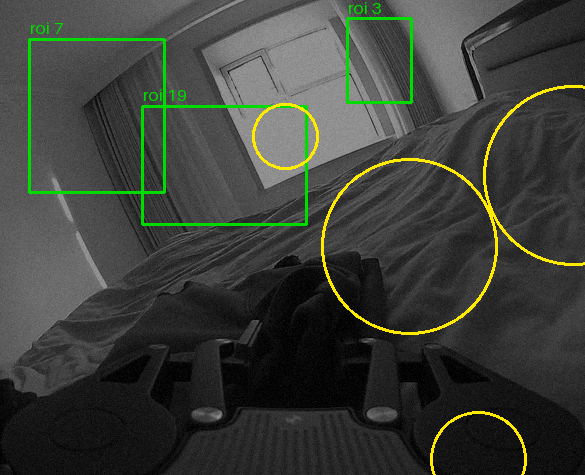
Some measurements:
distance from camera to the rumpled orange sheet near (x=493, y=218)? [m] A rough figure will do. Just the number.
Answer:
0.3
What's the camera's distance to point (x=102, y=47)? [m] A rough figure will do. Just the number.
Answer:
2.0
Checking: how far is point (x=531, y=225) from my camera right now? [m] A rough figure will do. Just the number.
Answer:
0.2
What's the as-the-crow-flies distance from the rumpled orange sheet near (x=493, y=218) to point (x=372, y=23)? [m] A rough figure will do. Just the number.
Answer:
2.8
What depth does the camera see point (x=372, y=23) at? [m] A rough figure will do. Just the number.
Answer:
2.2
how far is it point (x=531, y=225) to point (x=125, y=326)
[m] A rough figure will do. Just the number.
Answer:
0.6
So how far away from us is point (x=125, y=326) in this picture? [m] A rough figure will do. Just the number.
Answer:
0.5
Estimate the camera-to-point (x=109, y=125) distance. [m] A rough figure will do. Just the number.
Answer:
2.6
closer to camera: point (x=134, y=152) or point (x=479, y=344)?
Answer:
point (x=479, y=344)
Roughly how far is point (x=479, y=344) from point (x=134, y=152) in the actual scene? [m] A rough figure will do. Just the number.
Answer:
3.2
